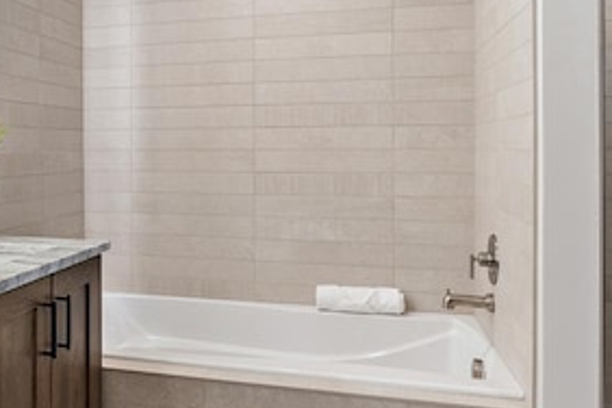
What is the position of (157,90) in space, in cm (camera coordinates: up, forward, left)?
(60, 323, 78)

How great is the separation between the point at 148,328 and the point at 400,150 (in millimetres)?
1512

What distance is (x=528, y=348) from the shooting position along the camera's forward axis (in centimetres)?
218

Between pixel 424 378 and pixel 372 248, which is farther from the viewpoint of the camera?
pixel 372 248

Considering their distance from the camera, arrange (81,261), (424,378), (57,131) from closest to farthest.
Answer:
(81,261) < (424,378) < (57,131)

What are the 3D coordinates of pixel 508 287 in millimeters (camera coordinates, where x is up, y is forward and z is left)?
(-272, 2472, -662)

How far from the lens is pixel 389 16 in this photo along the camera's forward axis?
3.09m

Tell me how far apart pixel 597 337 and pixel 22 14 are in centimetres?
240

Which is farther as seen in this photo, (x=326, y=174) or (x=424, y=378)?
(x=326, y=174)

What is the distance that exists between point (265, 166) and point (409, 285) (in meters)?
0.86

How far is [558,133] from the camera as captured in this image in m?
2.02

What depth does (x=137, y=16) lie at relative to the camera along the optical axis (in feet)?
10.5

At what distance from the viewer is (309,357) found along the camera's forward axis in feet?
10.3

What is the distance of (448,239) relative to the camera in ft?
10.4

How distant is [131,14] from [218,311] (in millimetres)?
1599

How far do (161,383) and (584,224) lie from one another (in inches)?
55.5

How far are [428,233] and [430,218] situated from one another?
0.07m

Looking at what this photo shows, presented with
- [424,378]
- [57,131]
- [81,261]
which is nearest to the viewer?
[81,261]

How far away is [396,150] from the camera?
10.3ft

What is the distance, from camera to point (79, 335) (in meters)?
2.05

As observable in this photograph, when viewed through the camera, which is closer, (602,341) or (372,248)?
(602,341)

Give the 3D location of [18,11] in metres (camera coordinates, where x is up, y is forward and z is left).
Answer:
(0.84, 2.53, 1.25)

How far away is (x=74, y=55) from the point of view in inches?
123
